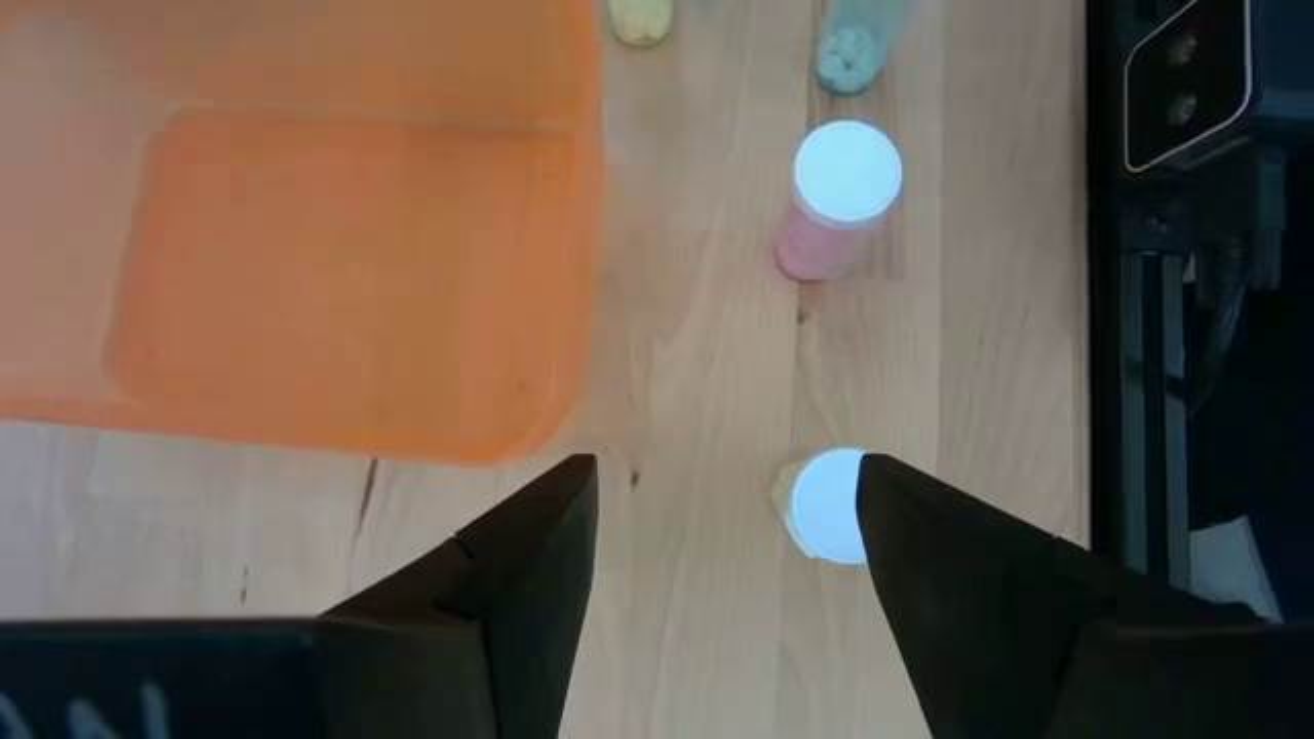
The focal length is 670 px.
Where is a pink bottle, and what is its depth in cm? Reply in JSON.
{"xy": [846, 161], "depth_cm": 16.4}
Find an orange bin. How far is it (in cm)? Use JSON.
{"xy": [302, 167], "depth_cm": 23.7}
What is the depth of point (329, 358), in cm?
22.8
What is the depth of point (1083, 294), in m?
0.221
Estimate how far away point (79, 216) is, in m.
0.236
